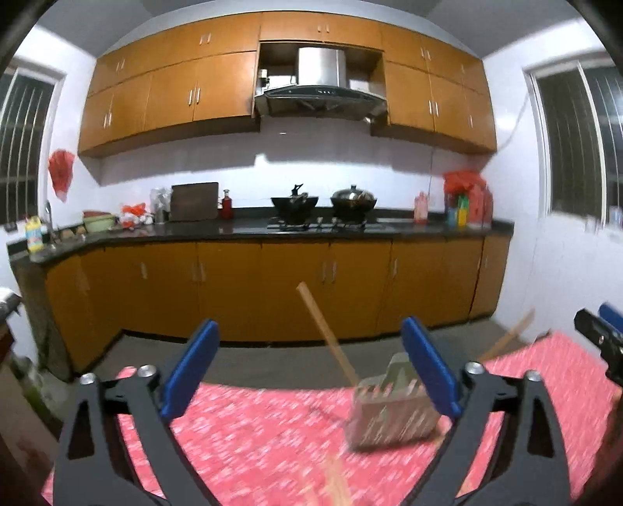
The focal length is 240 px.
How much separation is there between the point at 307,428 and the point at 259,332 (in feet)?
3.945

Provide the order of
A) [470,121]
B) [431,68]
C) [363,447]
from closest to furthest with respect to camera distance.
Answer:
1. [363,447]
2. [431,68]
3. [470,121]

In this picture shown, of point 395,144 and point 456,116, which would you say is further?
point 395,144

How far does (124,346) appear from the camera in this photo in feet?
4.077

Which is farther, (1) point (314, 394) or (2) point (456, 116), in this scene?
(2) point (456, 116)

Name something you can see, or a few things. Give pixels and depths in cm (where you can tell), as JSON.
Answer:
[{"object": "small slotted utensil holder", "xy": [391, 413], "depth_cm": 22.9}, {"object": "steel hood", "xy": [320, 91], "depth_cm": 125.3}, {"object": "dark countertop", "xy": [248, 227]}, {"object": "red patterned tablecloth", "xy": [252, 440], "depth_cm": 27.5}, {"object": "wooden chopstick", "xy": [324, 330]}]

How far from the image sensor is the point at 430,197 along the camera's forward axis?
1931 mm

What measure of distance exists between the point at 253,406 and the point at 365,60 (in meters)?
2.167

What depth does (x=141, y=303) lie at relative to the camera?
131.4 centimetres

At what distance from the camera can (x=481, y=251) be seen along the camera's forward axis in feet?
4.861

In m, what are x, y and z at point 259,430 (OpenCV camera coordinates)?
(-0.081, 0.279, 0.295)

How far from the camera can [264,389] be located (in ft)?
3.662

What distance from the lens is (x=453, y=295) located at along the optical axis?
1539mm

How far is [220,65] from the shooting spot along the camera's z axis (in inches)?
46.93

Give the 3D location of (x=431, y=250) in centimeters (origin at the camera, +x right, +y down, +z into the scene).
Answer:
(78.6, -1.6, 142.9)

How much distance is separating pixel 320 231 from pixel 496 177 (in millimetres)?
1724

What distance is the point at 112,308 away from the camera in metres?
1.252

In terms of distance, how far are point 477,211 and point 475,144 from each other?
58.1cm
